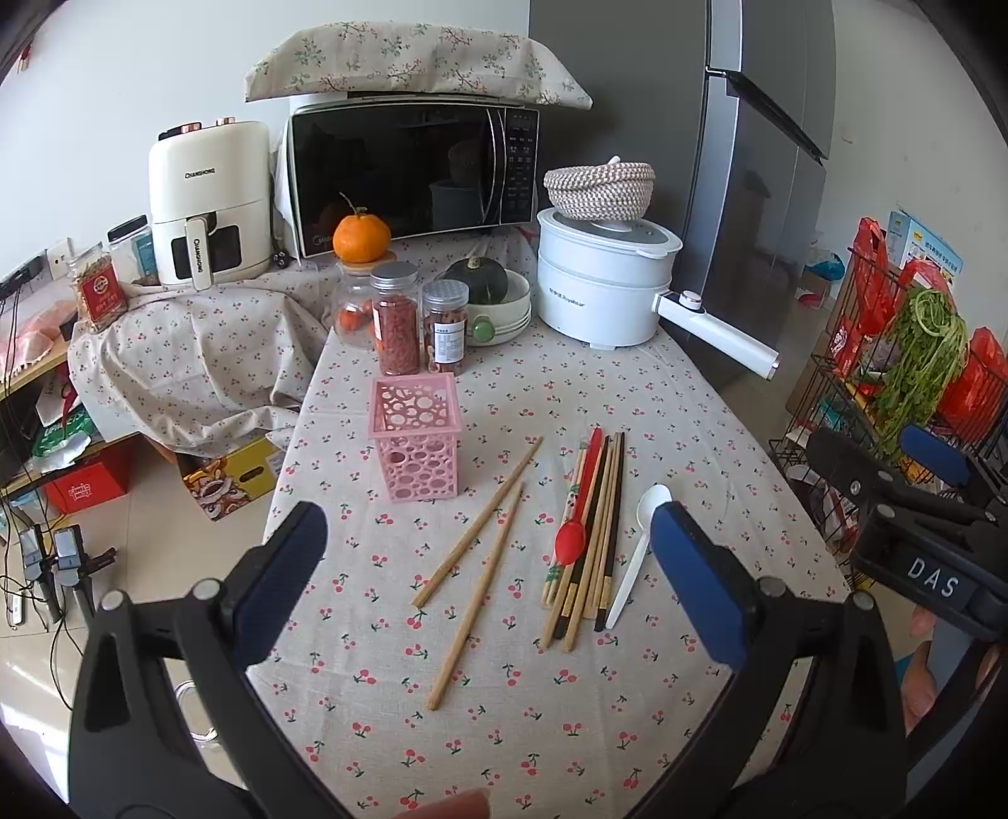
**Question:** wondering how long the pink perforated utensil holder is
Give it in millimeters.
**Answer:** I'd guess 117 mm.

**Question:** As seen in the photo, which lies farther from the camera: the microwave or the pink perforated utensil holder?
**Answer:** The microwave, by depth.

**Question:** The pink perforated utensil holder — how wide is it in reality? Give it in millimeters.
**Answer:** Just about 68 mm.

**Question:** For the log: distance between the pink perforated utensil holder at (407, 453) and the microwave at (428, 163)? Give it in millimeters.
**Answer:** Just about 499 mm.

